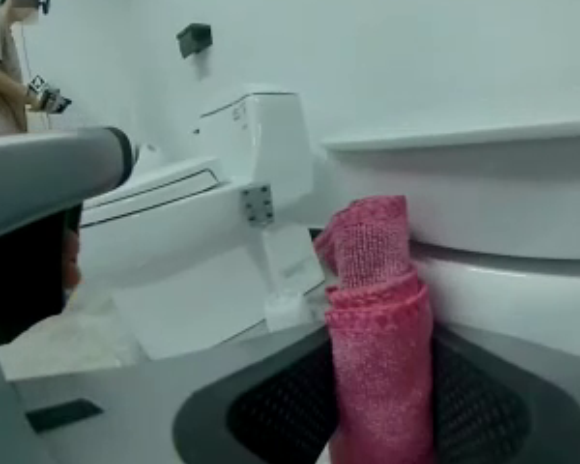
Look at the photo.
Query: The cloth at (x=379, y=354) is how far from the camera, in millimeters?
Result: Estimated at 88 mm.
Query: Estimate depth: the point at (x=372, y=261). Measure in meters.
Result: Its depth is about 0.088 m.
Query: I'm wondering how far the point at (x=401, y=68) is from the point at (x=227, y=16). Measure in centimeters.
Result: Looks like 90.7 cm.
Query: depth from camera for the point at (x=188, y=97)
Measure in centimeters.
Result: Maybe 158.4 cm.
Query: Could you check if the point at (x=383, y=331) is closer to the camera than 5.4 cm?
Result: Nope.
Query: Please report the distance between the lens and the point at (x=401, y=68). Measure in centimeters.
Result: About 72.7 cm from the camera.
